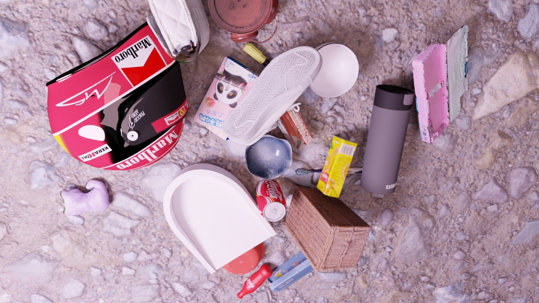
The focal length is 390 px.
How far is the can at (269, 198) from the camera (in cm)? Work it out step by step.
Edges: (264, 180), (277, 221)
Real size parallel to the image plane: about 10.2 cm
Size in pixels = sqrt((277 - 264)^2 + (221 - 180)^2) = 43 px
Depth = focal length * real size / size in pixels = 390 * 10.2 / 43 = 92.5 cm
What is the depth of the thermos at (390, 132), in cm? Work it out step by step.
Edges: (396, 86), (377, 194)
Real size parallel to the image plane: about 25.3 cm
Size in pixels = sqrt((396 - 377)^2 + (194 - 86)^2) = 110 px
Depth = focal length * real size / size in pixels = 390 * 25.3 / 110 = 89.7 cm
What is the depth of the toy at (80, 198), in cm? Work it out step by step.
Edges: (62, 200), (107, 192)
Real size parallel to the image plane: about 10.3 cm
Size in pixels = sqrt((107 - 62)^2 + (200 - 192)^2) = 46 px
Depth = focal length * real size / size in pixels = 390 * 10.3 / 46 = 87.3 cm
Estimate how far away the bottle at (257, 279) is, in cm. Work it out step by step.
Edges: (238, 297), (270, 266)
Real size parallel to the image plane: about 12.0 cm
Size in pixels = sqrt((270 - 238)^2 + (297 - 266)^2) = 45 px
Depth = focal length * real size / size in pixels = 390 * 12.0 / 45 = 104.0 cm
